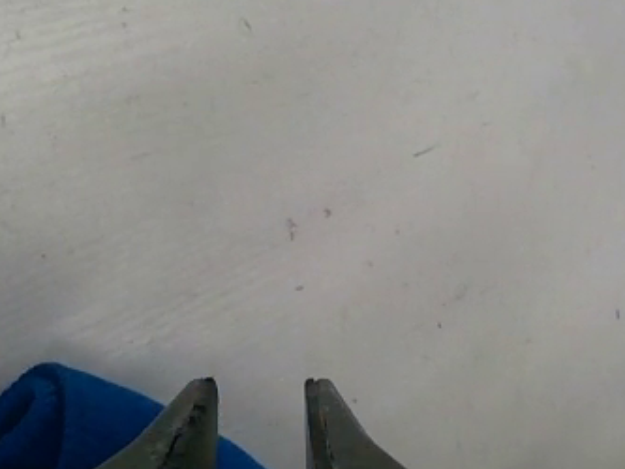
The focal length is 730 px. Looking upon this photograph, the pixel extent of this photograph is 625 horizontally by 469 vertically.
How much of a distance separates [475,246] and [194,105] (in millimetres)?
128

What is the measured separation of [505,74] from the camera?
29.2 cm

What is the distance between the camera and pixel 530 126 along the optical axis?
30.2 cm

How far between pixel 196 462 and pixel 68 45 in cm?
13.1

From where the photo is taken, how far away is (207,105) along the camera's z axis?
0.732 feet

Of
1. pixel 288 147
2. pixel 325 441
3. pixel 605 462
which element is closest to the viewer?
pixel 325 441

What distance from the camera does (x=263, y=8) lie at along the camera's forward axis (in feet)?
0.76

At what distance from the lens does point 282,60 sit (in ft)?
0.78

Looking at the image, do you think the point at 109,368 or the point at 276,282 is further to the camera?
the point at 276,282

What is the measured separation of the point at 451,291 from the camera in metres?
0.28

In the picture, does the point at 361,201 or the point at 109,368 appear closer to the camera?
the point at 109,368

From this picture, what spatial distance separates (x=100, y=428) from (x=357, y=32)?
0.507ft

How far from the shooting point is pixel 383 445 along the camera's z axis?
0.884 ft

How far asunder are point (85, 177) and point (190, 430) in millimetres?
112

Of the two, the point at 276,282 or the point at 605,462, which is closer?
the point at 276,282

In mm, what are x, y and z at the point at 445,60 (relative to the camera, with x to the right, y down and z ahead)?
(49, -64, 275)

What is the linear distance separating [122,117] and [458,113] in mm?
131

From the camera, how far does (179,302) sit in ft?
0.73

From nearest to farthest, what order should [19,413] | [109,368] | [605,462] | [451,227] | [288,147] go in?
[19,413] < [109,368] < [288,147] < [451,227] < [605,462]

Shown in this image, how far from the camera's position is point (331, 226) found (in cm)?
25.1

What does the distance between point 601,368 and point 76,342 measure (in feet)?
0.80

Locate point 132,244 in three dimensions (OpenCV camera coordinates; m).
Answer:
(-0.052, 0.003, 0.212)

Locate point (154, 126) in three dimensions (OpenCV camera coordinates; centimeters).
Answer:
(-4.6, -3.1, 21.4)
